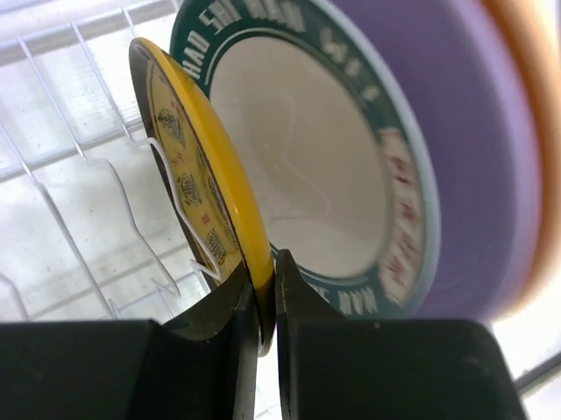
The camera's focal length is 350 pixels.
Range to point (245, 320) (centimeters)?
Roughly 8 cm.
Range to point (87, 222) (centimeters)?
Roughly 24 cm.
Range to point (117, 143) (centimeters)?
Roughly 24 cm.
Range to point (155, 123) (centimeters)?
Roughly 19 cm.
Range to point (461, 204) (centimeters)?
Roughly 11 cm.
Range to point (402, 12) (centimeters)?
Roughly 9 cm.
